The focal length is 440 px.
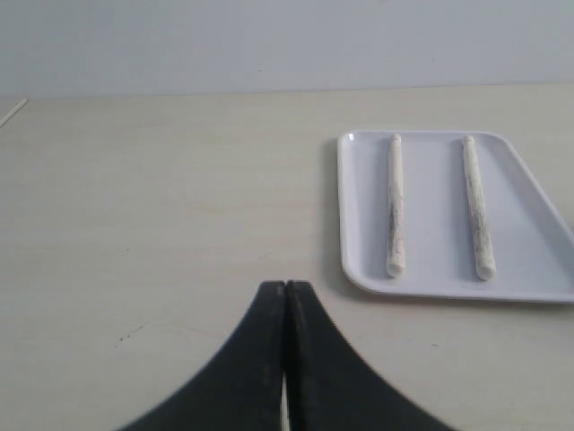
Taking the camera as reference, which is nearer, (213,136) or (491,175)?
(491,175)

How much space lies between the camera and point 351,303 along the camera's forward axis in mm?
343

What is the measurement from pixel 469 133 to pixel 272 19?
30.3 centimetres

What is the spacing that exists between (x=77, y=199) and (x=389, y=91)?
0.46m

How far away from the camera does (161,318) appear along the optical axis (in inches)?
13.31

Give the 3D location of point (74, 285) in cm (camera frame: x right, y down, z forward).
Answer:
(-17.4, 7.4, 36.7)

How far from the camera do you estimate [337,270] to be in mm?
373

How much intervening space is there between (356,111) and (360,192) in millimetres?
198

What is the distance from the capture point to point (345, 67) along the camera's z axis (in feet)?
2.15

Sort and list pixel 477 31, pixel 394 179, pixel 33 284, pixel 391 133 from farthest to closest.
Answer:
pixel 477 31 → pixel 391 133 → pixel 394 179 → pixel 33 284

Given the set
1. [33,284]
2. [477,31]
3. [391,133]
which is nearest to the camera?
[33,284]

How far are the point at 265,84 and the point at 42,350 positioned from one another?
18.54 inches

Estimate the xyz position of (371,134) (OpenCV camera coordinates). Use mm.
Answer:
(107, -76, 548)

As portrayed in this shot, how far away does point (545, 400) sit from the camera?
27.8cm

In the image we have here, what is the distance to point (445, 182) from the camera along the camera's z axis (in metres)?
0.47

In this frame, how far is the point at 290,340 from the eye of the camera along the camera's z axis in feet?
0.31

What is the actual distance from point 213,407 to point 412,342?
0.28 m

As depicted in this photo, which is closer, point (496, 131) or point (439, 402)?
point (439, 402)

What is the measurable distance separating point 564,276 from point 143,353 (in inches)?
13.01

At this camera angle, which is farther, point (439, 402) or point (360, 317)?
point (360, 317)

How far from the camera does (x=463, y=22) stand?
2.030 feet

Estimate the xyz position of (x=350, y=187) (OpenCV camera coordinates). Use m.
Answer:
(0.068, -0.009, 0.464)

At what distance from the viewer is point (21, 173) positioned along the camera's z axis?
0.51 metres
